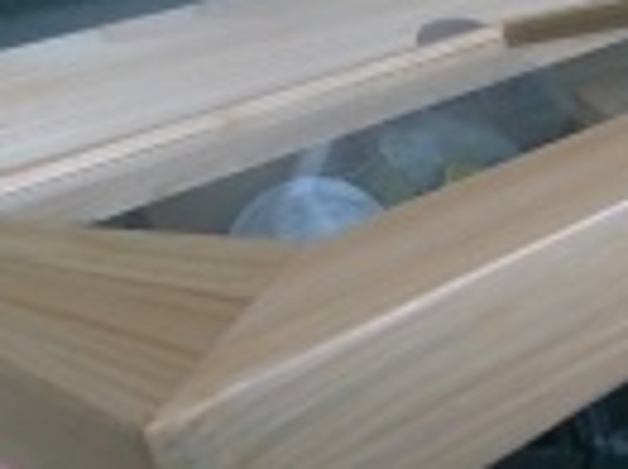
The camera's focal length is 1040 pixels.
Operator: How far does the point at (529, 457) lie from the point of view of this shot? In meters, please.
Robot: 0.078 m
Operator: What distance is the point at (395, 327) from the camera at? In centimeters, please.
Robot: 6.7 cm
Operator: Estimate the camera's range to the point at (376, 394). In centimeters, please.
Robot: 6.7 cm
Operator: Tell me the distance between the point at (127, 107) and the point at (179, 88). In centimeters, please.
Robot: 2.6 cm
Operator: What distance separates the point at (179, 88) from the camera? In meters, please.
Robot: 0.446 m
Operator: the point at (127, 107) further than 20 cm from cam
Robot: yep
